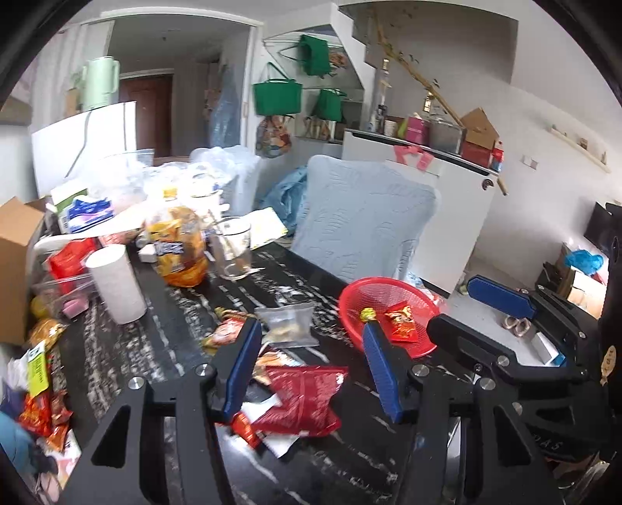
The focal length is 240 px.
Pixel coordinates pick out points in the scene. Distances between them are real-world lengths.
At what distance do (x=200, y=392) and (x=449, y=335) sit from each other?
0.117m

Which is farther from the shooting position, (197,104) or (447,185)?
(197,104)

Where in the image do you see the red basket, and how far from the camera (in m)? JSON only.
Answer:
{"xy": [352, 299], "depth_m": 0.397}

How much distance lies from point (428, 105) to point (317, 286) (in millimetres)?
1828

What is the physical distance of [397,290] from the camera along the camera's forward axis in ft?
1.380

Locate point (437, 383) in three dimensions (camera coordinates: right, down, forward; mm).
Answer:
(44, 42, 67)

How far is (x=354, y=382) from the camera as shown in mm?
305

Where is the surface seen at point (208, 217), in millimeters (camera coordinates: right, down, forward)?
(-196, -89, 429)

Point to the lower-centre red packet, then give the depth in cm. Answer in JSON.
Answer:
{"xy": [301, 396], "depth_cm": 20.9}

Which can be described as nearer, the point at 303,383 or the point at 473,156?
the point at 303,383

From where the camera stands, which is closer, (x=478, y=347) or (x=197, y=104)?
(x=478, y=347)

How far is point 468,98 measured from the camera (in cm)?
159.0

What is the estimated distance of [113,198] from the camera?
464 mm

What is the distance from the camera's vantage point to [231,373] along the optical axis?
3.05 inches

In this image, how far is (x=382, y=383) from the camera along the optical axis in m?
0.083

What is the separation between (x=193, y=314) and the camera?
0.377 m

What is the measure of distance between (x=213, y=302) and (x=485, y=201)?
1.560m

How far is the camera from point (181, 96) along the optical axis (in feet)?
7.922

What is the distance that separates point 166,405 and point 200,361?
284mm
